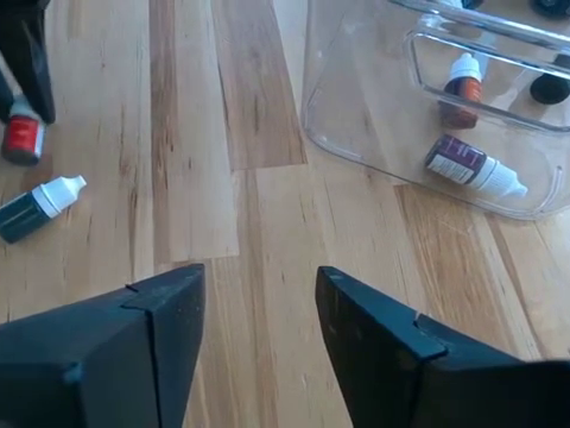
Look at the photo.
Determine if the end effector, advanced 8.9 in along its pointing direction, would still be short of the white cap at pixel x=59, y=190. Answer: no
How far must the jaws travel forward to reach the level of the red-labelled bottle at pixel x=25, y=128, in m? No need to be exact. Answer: 0.11
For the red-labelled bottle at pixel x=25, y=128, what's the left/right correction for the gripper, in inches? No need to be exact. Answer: left: 5
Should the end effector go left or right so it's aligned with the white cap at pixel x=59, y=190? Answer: left
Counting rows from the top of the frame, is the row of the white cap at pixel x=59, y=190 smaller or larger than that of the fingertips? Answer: smaller
